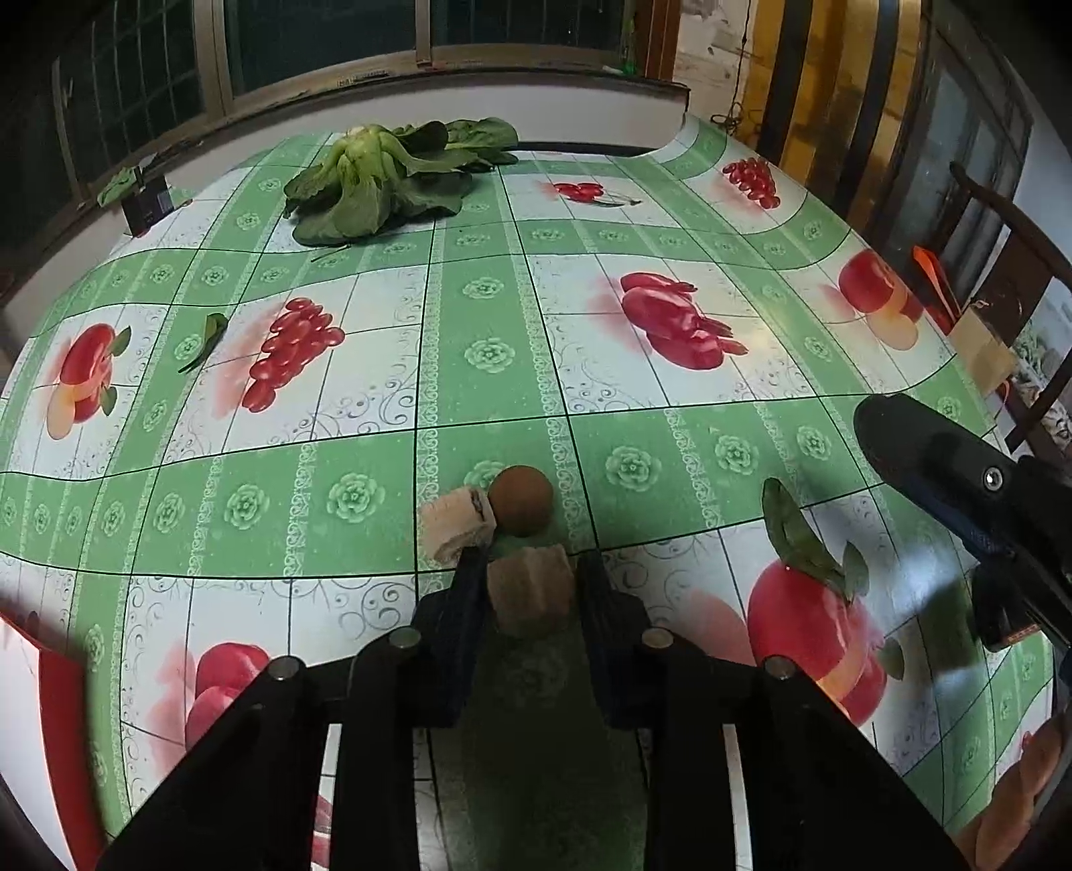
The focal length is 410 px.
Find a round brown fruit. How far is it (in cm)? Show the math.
Position in the image: (521, 501)
Edges: (489, 501), (554, 501)
Apparent size = 554 - 489 = 65 px
Real size ≈ 1.9 cm
Distance = focal length · real size / apparent size = 410 · 1.9 / 65 = 12.0 cm
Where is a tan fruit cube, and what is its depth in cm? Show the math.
Position in the image: (529, 604)
Edges: (491, 603), (573, 575)
Apparent size = √((573 - 491)² + (603 - 575)²) = 87 px
Real size ≈ 2.3 cm
Distance = focal length · real size / apparent size = 410 · 2.3 / 87 = 10.8 cm
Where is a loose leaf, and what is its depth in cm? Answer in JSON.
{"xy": [204, 339], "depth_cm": 19.0}
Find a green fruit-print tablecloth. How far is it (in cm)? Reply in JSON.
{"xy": [489, 356], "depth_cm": 18.0}
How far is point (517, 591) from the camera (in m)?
0.103
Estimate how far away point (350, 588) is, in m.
0.119
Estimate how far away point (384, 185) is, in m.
0.240
